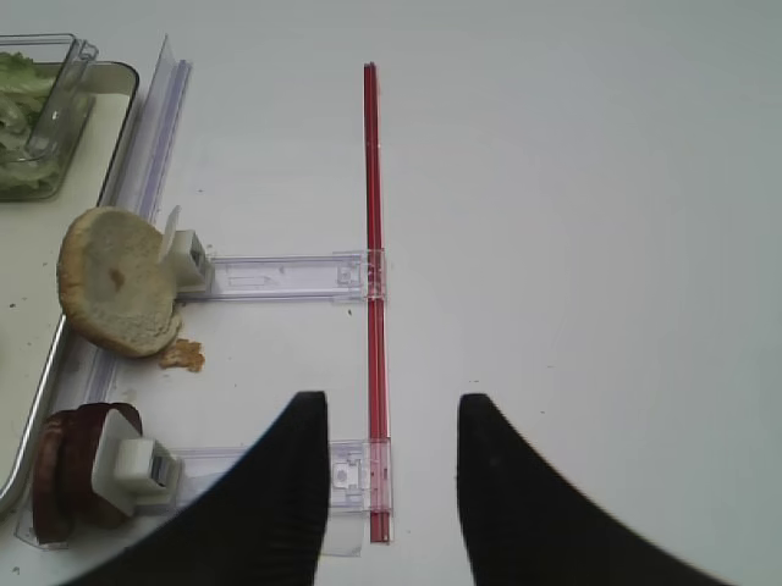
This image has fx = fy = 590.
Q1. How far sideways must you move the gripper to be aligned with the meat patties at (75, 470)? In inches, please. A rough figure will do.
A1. left: 6 in

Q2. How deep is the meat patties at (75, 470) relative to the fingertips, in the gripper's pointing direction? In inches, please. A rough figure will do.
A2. 5 in

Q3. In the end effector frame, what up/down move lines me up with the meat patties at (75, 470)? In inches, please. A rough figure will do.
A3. down: 4 in

